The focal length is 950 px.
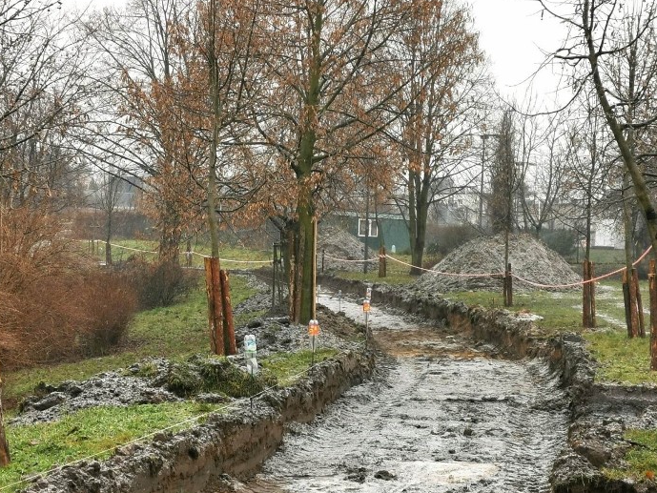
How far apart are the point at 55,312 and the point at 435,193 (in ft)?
95.3

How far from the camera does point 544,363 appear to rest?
17.7 meters

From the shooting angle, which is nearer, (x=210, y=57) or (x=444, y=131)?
(x=210, y=57)

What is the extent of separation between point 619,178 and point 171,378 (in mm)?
12019

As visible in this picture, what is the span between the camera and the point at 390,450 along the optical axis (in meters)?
11.1

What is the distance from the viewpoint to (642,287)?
116ft

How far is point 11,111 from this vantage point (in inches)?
323

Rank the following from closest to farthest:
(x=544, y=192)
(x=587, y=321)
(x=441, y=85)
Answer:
(x=587, y=321), (x=441, y=85), (x=544, y=192)

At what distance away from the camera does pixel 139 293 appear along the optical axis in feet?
103

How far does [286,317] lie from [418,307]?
886 centimetres

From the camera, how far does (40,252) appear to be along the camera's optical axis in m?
19.3

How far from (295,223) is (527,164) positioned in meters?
23.6

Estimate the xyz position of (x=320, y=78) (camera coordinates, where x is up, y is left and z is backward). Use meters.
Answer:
(3.71, 0.17, -21.03)

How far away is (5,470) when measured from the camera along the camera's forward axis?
796 cm

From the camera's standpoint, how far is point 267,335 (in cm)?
1821

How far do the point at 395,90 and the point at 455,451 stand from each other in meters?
10.6

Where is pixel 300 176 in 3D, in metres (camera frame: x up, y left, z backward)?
(1.45, 0.58, -19.85)

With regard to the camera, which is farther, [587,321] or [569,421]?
[587,321]

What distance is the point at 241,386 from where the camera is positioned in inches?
489

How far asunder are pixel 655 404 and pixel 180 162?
30.0 feet

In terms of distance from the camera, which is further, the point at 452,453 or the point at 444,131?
the point at 444,131

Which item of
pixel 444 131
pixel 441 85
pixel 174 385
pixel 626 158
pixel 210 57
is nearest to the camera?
pixel 626 158

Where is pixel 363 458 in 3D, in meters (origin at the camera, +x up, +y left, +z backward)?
(-2.40, -0.40, -10.80)
